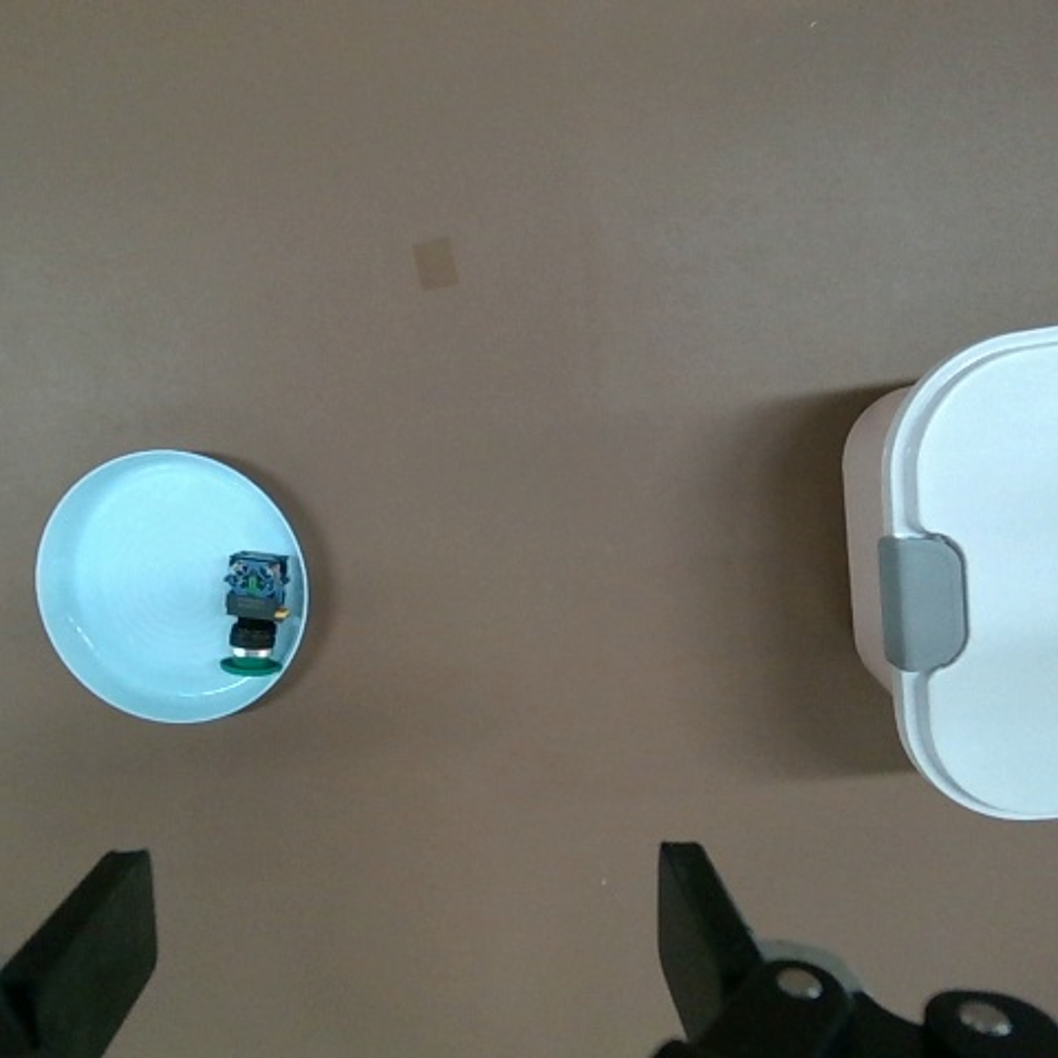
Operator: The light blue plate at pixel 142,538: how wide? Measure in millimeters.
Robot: 182
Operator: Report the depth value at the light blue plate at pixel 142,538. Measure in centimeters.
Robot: 58
